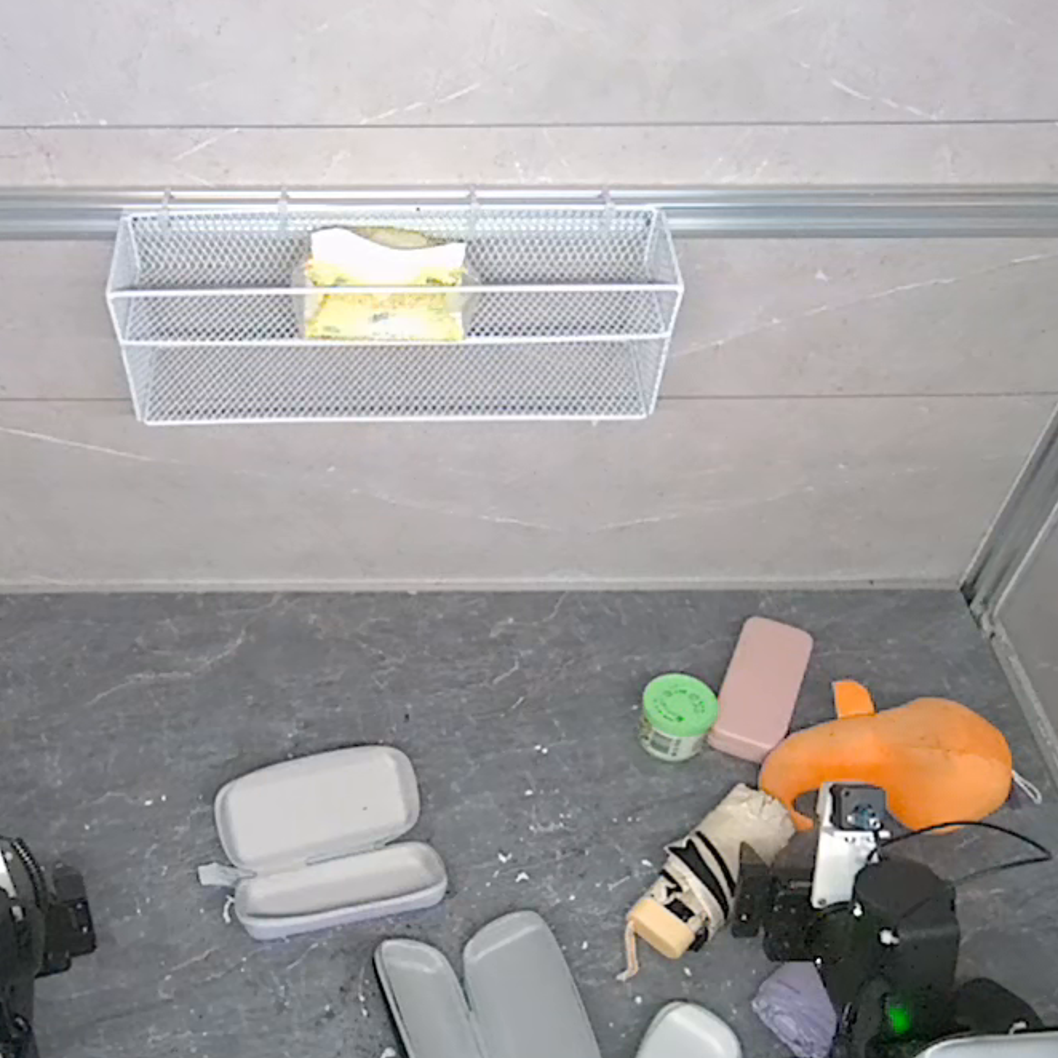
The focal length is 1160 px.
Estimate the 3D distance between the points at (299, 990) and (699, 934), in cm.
33.0
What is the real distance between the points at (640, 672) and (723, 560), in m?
0.179
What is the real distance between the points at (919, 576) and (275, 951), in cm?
80.9
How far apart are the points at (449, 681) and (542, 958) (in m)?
0.321
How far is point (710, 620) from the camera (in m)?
1.214
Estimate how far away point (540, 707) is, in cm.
113.9
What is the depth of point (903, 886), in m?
0.744
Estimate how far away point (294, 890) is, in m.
0.994
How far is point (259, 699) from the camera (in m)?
1.147
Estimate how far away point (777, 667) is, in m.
1.135
